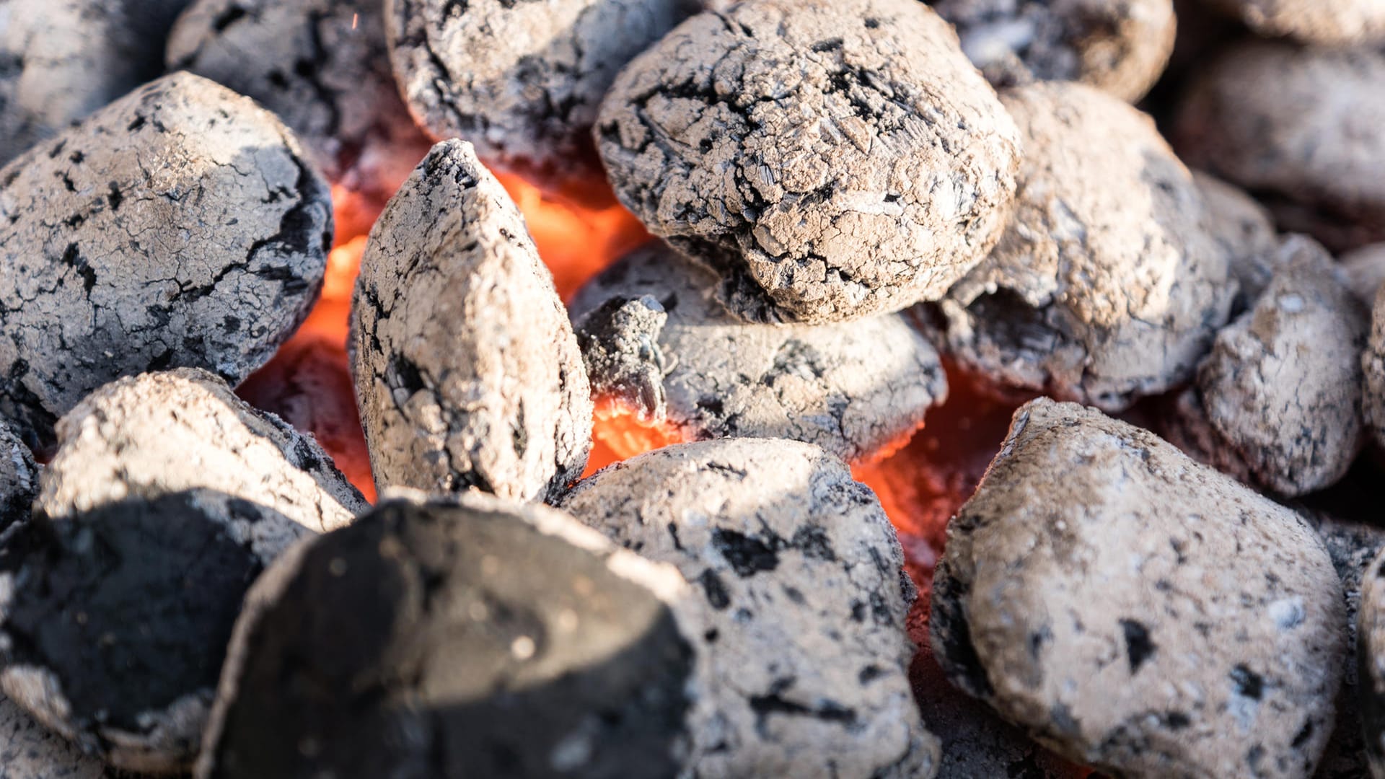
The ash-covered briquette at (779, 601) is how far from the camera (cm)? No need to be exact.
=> 12 centimeters
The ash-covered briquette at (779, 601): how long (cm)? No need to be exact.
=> 4 centimeters
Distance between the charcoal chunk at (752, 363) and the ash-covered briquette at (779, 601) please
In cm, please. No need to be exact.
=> 5 centimeters
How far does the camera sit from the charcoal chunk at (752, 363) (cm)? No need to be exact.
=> 15 centimeters
